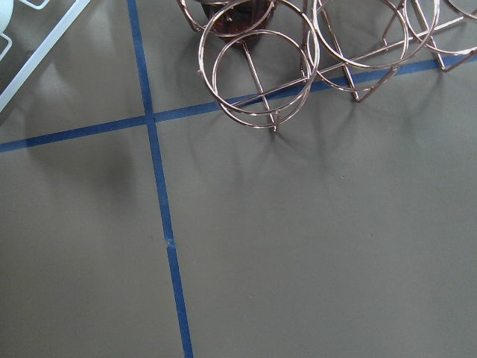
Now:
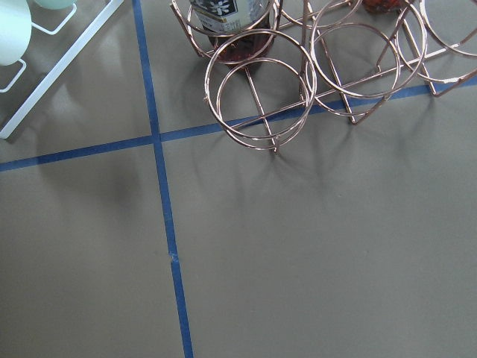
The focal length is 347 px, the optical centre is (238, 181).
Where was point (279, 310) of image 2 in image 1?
[280, 296]
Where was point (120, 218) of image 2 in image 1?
[113, 202]
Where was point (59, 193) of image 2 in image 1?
[50, 177]
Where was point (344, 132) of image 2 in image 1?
[348, 110]
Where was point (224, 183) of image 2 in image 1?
[222, 165]
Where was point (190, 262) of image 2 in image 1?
[187, 248]
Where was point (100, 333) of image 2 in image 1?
[95, 320]
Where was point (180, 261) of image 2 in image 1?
[177, 246]
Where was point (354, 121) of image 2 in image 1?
[358, 98]
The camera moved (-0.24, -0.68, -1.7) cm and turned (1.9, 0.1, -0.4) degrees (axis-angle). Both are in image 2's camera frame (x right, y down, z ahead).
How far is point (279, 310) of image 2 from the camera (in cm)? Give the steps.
In image 1: (280, 296)
Lens distortion: small
With the camera's turn undone = (280, 296) rotated by (-1.9, -0.1, 0.4) degrees = (279, 309)
Disparity in y = 309 − 310 = -1 px, too small to triangulate
Estimated depth ≈ 37.3 cm
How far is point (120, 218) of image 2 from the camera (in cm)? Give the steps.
In image 1: (113, 202)
Lens distortion: small
With the camera's turn undone = (113, 202) rotated by (-1.9, -0.1, 0.4) degrees = (112, 213)
Disparity in x = 112 − 120 = -8 px, too small to triangulate
Estimated depth ≈ 39.6 cm
